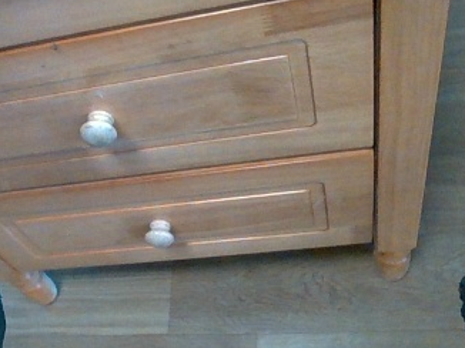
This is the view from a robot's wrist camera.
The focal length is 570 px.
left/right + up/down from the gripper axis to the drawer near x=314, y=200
Aligning the claw with the drawer near x=314, y=200 in the gripper frame takes 10.6 cm to the right and 18.8 cm down.
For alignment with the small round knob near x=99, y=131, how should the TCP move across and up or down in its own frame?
You'd move 6.2 cm to the left and 9.8 cm down.
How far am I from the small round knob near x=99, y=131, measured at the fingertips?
Around 29.7 cm, I'd say.
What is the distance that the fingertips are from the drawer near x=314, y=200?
That's about 39.1 cm.
